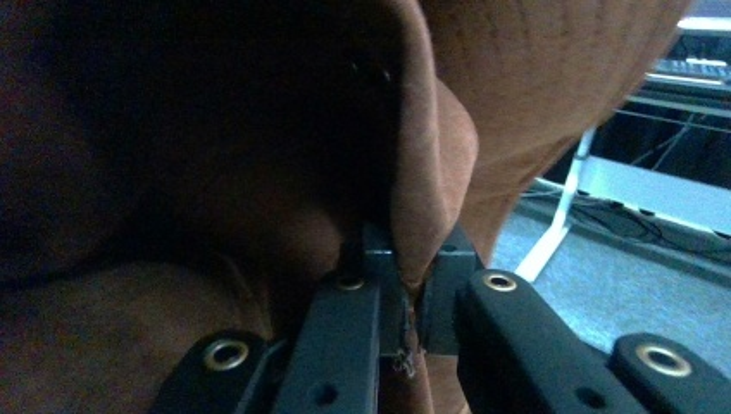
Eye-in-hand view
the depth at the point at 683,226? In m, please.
around 1.74 m

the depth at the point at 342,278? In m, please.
around 0.08 m

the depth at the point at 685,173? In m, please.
around 1.31 m

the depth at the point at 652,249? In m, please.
around 1.63 m

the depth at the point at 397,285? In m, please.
around 0.08 m

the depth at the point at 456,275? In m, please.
around 0.08 m

